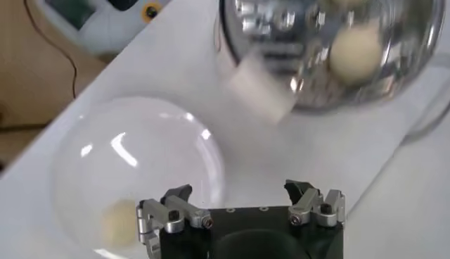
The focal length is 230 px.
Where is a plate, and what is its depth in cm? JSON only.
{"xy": [138, 148], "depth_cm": 44.0}
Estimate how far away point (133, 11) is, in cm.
90.7
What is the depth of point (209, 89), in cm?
47.0
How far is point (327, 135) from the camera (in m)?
0.524
